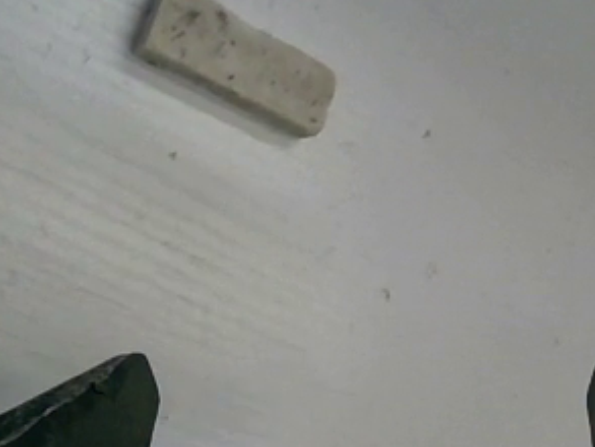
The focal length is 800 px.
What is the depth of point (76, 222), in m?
0.199
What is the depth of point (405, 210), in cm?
26.0
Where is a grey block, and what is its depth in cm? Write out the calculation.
Location: (234, 57)
Endpoints: (147, 12), (330, 105)
Span in pixels = sqrt((330 - 147)^2 + (105 - 12)^2) = 205 px
Actual span: about 5.5 cm
Depth = focal length * actual span / span in pixels = 800 * 5.5 / 205 = 21.5 cm
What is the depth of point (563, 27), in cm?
30.4
